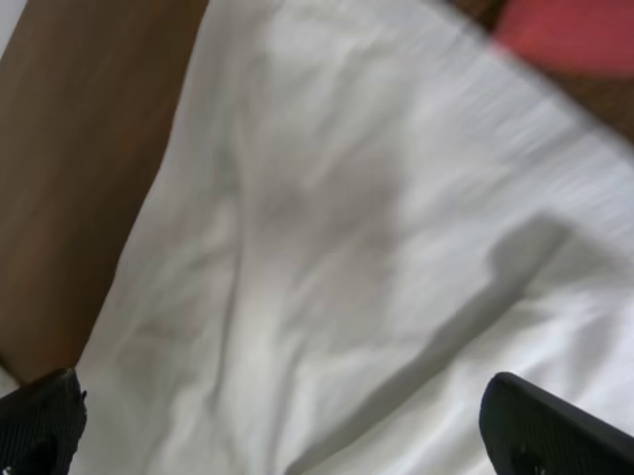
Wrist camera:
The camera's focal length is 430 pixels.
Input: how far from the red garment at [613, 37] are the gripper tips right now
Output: 14.3 cm
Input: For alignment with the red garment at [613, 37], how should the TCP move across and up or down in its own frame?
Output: right 10.0 cm, up 7.3 cm
